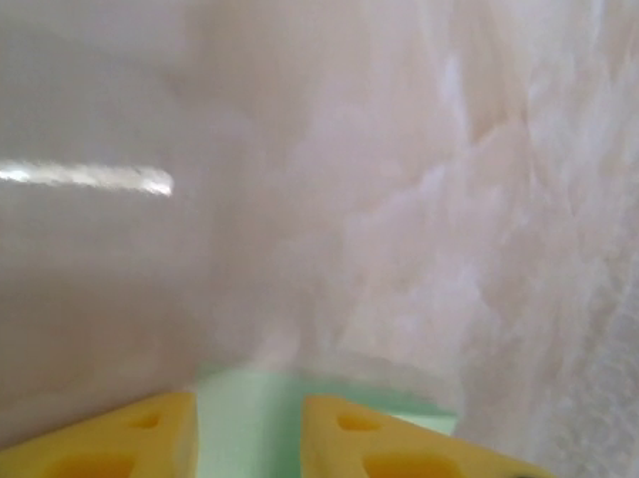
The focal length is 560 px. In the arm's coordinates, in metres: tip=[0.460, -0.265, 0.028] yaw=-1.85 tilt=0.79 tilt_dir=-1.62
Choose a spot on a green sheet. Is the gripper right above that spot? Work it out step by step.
Green sheet: pixel (244, 460)
Where the gripper would land: (224, 402)
Gap right in the picture ≈ 0.004 m
Gap up in the picture ≈ -0.014 m
Picture right, in the arm's axes = (cos(yaw), sin(yaw)) = (cos(-1.85), sin(-1.85)) = (-0.276, -0.961)
Picture up, in the arm's axes = (-sin(yaw), cos(yaw)) = (0.961, -0.276)
Move = gap right * picture right + gap up * picture up = 0.004 * (-0.276, -0.961) + (-0.014) * (0.961, -0.276) = (-0.015, 0.000) m
Target = tip + move = (0.460, -0.265) + (-0.015, 0.000) = (0.445, -0.265) m
Distance to move = sqrt((-0.015)^2 + 0.000^2) = 0.015 m
Lined up (within 0.02 m)? 0.015 < 0.02, so yes
